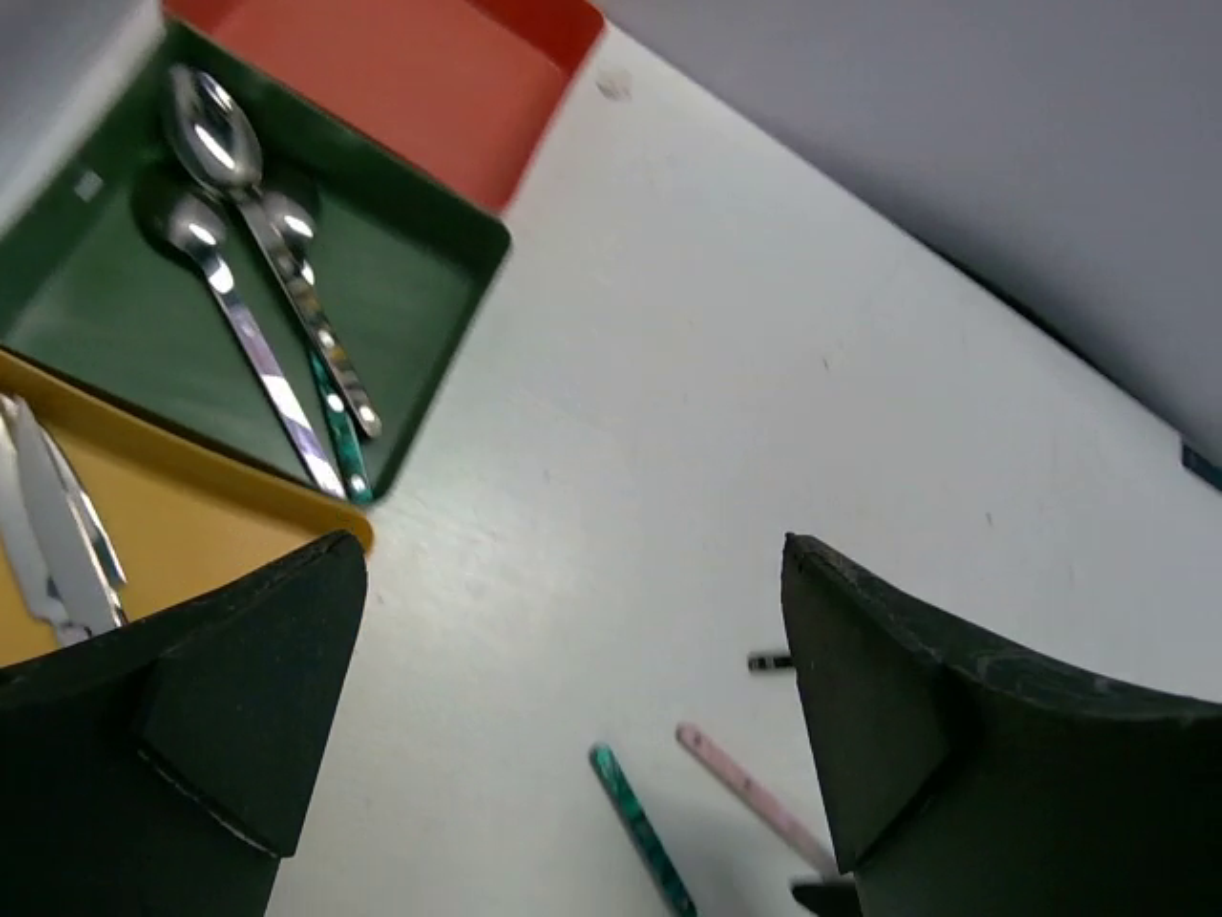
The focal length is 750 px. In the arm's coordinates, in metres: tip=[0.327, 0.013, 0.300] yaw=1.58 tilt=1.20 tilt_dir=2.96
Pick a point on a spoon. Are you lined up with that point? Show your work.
Spoon: at (214, 142)
Where the gripper would land if lowered vertically: (342, 625)
Gap right in the image ≈ -0.094 m
Gap up in the image ≈ 0.240 m
Image right, in the arm's axes = (cos(yaw), sin(yaw)) = (cos(1.58), sin(1.58)) = (-0.009, 1.000)
Image up, in the arm's axes = (-sin(yaw), cos(yaw)) = (-1.000, -0.009)
Move = gap right × image right + gap up × image up = -0.094 × (-0.009, 1.000) + 0.240 × (-1.000, -0.009) = (-0.239, -0.096) m
Goal = tip + move = (0.327, 0.013) + (-0.239, -0.096) = (0.088, -0.083) m
Distance to move = √((-0.239)² + (-0.096)²) = 0.258 m
Lined up (within 0.02 m)? 0.258 ≥ 0.02, so no
